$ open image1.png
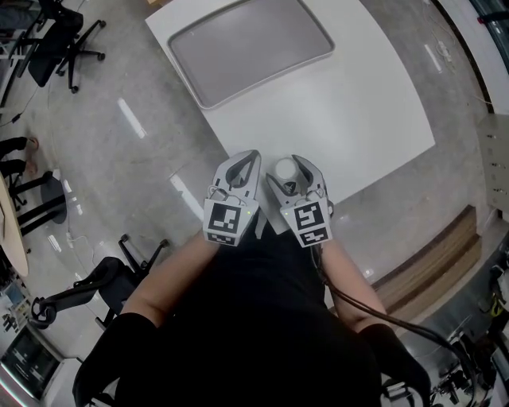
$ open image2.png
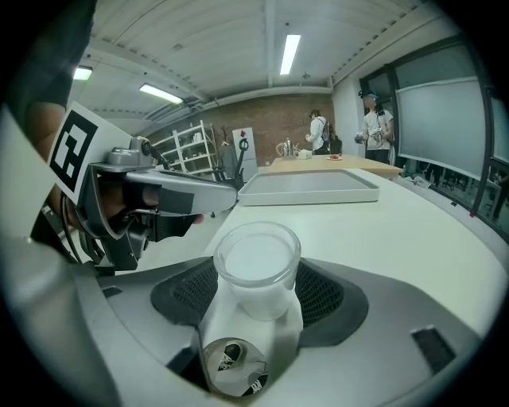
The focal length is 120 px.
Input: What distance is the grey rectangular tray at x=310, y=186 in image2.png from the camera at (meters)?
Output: around 0.34 metres
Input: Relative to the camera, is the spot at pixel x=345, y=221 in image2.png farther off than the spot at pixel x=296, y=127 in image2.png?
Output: no
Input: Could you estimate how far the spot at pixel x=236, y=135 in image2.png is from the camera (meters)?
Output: around 2.88 metres
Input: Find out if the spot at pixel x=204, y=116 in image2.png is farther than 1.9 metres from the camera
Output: yes
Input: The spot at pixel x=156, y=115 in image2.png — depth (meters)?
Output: around 2.51 metres
